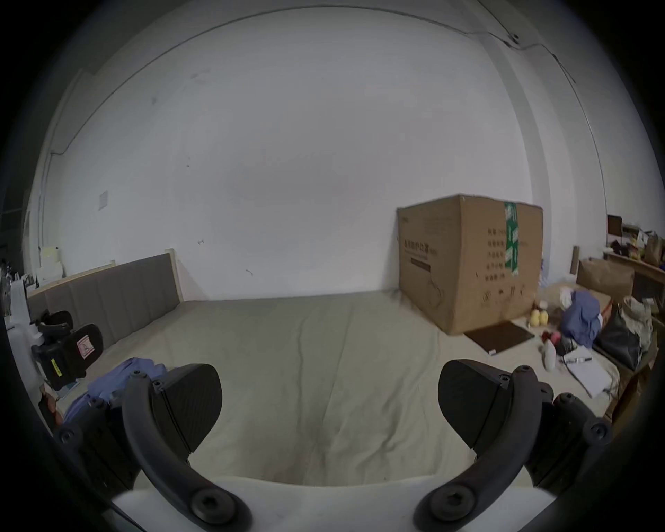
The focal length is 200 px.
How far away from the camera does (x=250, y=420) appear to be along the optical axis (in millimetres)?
318

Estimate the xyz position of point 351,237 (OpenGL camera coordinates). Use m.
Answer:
(0.108, 0.167, -1.117)

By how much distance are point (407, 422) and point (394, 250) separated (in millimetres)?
961

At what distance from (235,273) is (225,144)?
2.721 feet

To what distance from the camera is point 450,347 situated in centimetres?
52.7

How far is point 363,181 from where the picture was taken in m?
1.056

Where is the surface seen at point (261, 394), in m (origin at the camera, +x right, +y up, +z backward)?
(-0.176, -0.318, -0.404)

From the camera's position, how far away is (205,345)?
60.3cm

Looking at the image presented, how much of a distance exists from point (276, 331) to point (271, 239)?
1.873 feet

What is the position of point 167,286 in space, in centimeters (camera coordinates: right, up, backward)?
(-106.7, -13.0, -98.0)

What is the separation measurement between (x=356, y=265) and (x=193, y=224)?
1078 millimetres

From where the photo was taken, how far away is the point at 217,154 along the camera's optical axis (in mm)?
978

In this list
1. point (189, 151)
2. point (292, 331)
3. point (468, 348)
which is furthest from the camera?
point (189, 151)

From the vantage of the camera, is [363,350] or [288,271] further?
[288,271]

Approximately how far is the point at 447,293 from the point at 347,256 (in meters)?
0.625

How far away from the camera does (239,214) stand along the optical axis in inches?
41.91

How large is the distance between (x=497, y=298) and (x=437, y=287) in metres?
0.251

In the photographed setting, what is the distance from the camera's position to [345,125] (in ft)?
3.213

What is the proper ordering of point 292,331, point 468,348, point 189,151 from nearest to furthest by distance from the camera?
1. point 468,348
2. point 292,331
3. point 189,151

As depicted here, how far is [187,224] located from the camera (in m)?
1.050

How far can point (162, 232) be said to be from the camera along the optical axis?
104.3cm

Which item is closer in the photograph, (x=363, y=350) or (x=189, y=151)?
(x=363, y=350)
